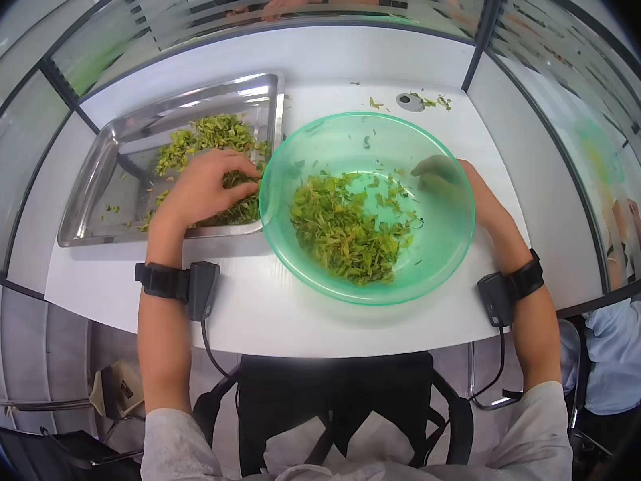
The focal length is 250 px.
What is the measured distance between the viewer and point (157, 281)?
0.733 ft

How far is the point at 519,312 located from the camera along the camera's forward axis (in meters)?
0.224

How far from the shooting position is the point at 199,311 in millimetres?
253

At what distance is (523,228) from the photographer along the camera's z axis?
29.9cm

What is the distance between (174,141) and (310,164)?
10.77 inches

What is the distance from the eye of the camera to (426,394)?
1.513 feet

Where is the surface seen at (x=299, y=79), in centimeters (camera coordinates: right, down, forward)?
(-3.9, -32.9, 42.3)

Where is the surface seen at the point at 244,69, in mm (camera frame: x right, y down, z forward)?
(-159, -371, 419)

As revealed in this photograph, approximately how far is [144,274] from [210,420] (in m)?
0.294

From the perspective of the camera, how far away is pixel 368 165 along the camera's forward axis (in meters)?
0.342

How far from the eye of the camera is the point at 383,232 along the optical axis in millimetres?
303

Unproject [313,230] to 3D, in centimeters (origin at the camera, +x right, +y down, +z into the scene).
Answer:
(-0.8, -1.2, 28.2)

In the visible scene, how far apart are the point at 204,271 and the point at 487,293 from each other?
339 mm

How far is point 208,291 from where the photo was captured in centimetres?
25.7

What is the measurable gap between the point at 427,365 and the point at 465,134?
0.498 m

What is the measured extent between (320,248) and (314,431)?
1.196 feet

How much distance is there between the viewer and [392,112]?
38.7 centimetres

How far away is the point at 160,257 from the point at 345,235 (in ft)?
0.713
